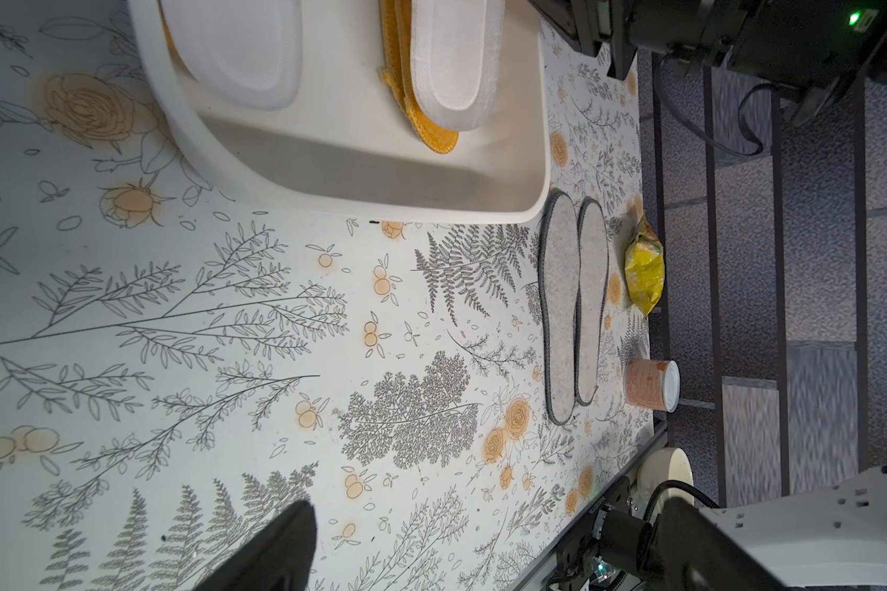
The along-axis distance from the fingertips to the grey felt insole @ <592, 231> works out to 16 inches.
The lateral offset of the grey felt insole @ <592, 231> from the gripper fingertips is 6 inches right.
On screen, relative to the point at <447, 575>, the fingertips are higher.
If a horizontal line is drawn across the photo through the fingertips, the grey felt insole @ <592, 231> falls above it.
